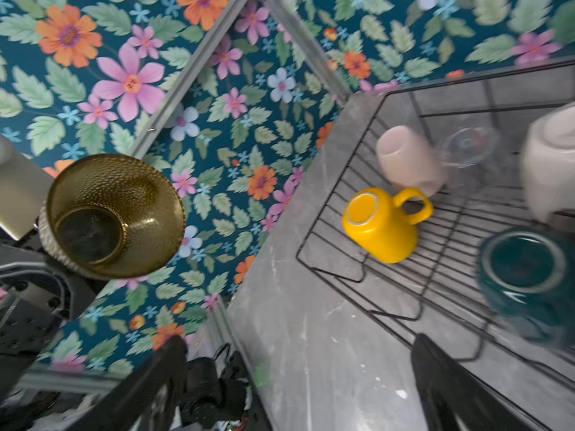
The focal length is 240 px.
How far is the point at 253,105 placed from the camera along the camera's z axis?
0.673 meters

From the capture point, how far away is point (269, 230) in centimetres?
80.4

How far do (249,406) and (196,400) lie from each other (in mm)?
117

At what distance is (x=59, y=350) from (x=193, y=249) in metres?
0.387

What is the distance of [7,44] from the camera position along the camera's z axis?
1.465 ft

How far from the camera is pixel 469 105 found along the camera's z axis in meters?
0.442

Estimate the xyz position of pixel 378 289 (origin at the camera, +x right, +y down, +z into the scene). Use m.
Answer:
(0.154, 0.117, 0.410)

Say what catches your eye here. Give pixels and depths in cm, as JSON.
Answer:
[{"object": "upturned dark green mug", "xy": [529, 283], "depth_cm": 18.0}]

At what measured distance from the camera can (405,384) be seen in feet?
1.074

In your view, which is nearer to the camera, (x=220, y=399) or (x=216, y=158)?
(x=220, y=399)

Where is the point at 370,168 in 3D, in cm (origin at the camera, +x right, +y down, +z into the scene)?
(19.2, -10.1, 55.2)

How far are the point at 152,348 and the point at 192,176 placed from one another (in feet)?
1.624

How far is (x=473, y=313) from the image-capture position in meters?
0.305

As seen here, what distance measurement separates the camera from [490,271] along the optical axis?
0.656 ft

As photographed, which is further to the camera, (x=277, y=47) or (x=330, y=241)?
(x=277, y=47)

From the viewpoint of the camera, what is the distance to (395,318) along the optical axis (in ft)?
1.167

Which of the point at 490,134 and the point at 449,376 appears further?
the point at 490,134

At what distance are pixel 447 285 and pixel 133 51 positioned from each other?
725 mm
